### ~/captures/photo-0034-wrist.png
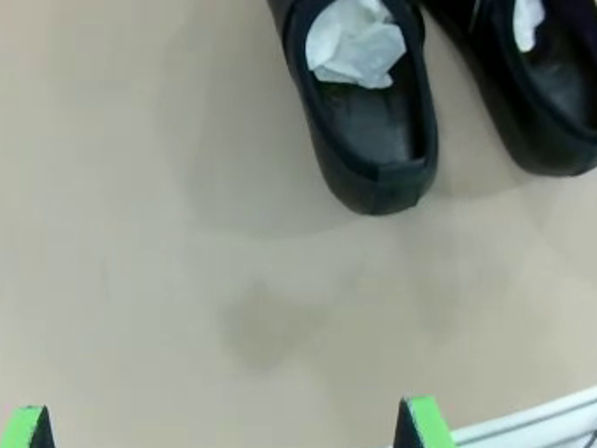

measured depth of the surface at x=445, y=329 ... 16.5 inches.
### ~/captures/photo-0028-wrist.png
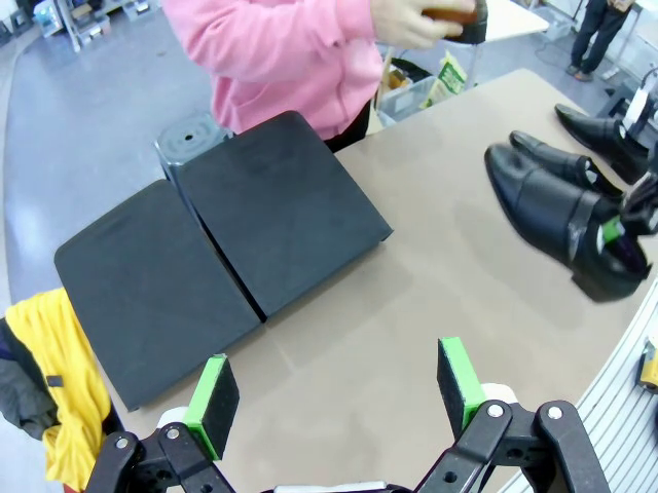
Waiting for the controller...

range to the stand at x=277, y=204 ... 20.1 inches.
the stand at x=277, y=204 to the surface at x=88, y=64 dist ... 135.8 inches.
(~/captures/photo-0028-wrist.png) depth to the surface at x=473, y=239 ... 23.2 inches.
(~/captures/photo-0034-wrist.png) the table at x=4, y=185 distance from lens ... 16.2 inches.
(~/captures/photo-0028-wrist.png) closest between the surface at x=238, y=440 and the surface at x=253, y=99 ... The surface at x=238, y=440.
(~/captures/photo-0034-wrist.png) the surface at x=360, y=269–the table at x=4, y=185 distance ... 9.9 inches.
